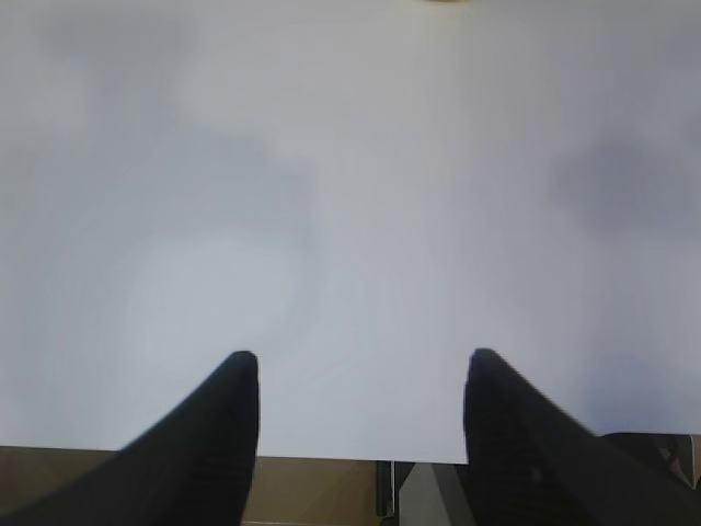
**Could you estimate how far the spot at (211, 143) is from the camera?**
About 38 cm

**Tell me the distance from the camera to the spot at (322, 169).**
About 37 cm

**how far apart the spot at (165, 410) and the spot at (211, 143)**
About 19 cm

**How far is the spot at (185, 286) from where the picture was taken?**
About 37 cm

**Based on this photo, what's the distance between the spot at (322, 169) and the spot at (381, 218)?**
About 5 cm

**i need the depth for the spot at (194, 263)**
About 37 cm

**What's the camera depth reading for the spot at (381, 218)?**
About 37 cm

